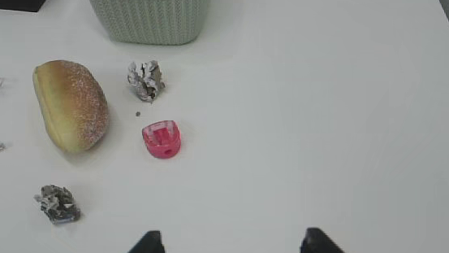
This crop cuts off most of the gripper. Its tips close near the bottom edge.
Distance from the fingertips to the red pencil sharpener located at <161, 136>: 299 mm.
